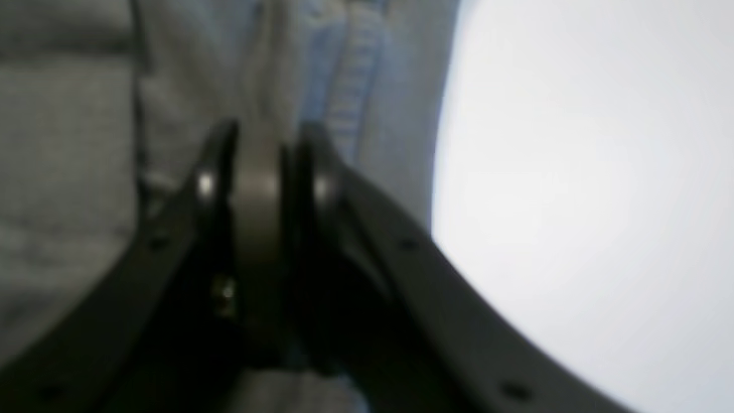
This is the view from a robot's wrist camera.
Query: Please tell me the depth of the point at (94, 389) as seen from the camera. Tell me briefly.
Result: Maybe 2.1 in.
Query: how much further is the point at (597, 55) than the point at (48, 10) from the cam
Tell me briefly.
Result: It's 1.9 in deeper.
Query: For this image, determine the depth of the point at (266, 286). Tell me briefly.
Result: It's 3.7 in away.
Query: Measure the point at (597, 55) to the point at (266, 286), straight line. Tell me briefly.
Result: approx 4.9 in
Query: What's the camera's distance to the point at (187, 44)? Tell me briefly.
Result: The camera is 5.1 in from the point at (187, 44).
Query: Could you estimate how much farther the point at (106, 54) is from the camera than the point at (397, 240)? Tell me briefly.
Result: 1.5 in.
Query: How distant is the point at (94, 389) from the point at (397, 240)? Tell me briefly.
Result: Around 1.9 in, point to point.
